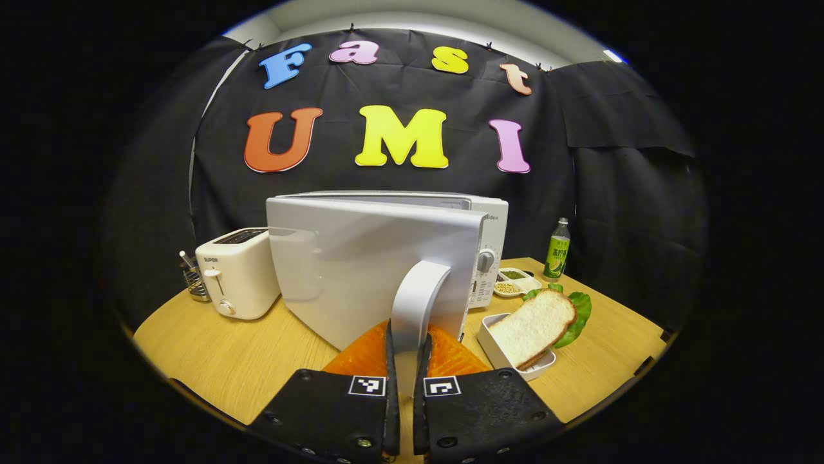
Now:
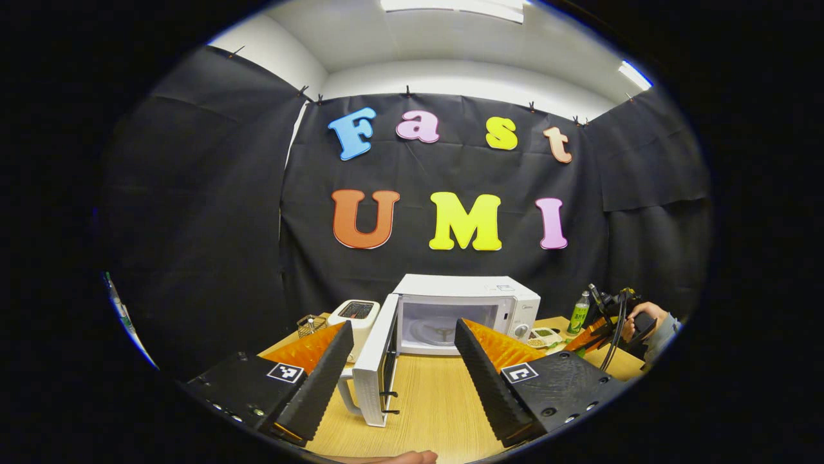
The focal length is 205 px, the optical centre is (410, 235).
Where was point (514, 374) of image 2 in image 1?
on the gripper
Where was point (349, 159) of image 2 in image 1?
[273, 87]
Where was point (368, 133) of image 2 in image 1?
[298, 62]
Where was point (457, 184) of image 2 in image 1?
[393, 99]
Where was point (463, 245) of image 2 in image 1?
[399, 160]
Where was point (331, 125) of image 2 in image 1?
[262, 62]
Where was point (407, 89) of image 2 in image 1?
[351, 26]
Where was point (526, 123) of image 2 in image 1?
[481, 57]
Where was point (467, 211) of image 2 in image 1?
[404, 124]
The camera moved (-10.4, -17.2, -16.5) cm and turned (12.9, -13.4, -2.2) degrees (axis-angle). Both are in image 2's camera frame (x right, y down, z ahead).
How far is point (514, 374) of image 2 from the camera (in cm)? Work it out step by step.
Match in image 1: it moves with the camera, so can't triangulate
Estimated depth ≈ 6.1 cm
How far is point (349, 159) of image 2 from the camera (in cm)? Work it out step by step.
Match in image 1: (273, 87)
Lens distortion: too large to triangulate
Estimated depth ≈ 90.8 cm
